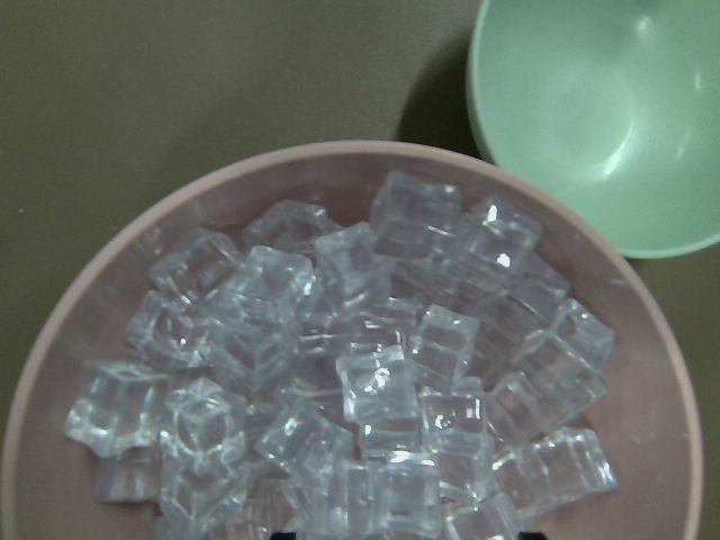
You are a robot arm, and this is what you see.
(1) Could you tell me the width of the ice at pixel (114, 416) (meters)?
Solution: 0.026 m.
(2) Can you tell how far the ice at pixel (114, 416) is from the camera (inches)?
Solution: 6.6 in.
